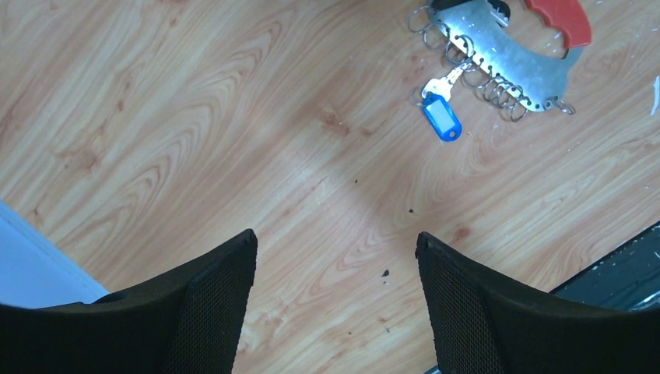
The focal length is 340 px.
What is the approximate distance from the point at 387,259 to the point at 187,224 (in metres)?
0.215

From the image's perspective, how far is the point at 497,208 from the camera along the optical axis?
33.4 cm

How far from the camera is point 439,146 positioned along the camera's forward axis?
321 mm

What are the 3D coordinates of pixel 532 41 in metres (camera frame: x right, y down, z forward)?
(0.173, -0.130, 0.292)

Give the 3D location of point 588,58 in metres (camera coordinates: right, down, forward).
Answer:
(0.223, -0.116, 0.293)

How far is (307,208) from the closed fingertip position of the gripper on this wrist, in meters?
0.197

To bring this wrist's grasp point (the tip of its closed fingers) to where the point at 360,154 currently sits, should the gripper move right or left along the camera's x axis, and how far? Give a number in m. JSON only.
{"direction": "right", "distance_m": 0.025}

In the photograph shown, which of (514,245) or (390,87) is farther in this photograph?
(514,245)

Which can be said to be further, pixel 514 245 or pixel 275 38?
pixel 514 245

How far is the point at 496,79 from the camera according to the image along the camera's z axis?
11.81 inches

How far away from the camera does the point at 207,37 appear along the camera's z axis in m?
0.305

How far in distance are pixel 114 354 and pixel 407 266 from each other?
1.066 ft

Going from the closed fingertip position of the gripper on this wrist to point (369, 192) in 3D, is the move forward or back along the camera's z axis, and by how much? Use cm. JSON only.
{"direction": "forward", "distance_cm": 18.7}

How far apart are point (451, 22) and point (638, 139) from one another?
208 millimetres

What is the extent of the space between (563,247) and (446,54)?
0.751 feet

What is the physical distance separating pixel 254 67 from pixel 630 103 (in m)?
0.344

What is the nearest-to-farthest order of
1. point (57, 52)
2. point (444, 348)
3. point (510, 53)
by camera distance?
point (444, 348) → point (510, 53) → point (57, 52)

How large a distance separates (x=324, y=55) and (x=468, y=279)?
0.264 m

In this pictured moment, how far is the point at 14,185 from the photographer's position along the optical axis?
35.3 centimetres

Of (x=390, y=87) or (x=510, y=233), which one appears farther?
(x=510, y=233)

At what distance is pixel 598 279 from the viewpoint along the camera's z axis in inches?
13.73

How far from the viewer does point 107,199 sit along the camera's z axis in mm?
352

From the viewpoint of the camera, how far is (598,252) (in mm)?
341

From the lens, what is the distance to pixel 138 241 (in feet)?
1.192

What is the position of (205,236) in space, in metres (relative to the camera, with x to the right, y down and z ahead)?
(-0.140, 0.049, 0.358)

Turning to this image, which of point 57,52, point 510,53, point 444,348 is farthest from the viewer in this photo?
point 57,52

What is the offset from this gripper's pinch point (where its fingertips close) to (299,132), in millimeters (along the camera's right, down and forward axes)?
(-35, -74, 174)
